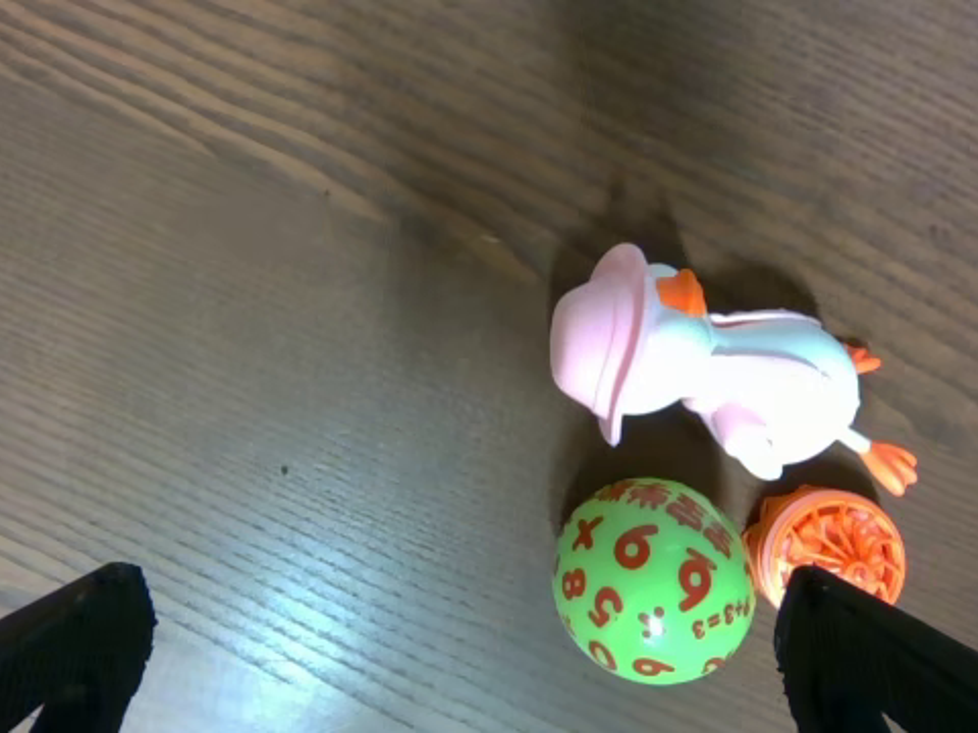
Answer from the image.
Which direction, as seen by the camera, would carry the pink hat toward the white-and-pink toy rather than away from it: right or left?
right
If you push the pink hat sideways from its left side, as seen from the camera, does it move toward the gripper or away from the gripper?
away from the gripper
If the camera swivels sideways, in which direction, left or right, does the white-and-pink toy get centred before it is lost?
right
